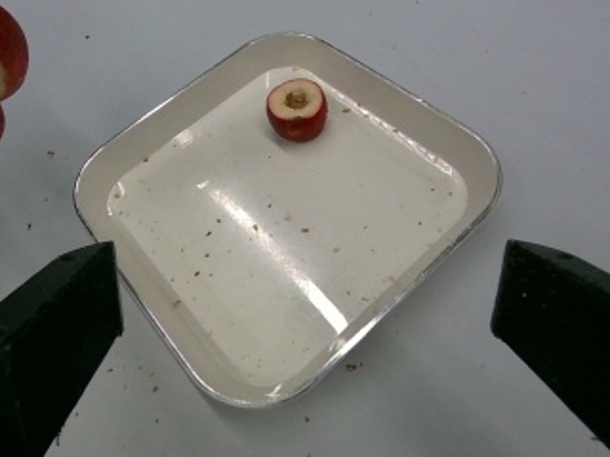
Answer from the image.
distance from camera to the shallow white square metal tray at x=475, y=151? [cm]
about 18.2 cm

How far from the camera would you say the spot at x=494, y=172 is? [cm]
about 17.3 cm

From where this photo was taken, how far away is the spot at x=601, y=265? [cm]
about 17.1 cm

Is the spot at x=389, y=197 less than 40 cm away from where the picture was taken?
yes

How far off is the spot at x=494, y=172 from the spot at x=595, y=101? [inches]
about 3.1 in

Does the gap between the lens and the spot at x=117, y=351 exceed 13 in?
no

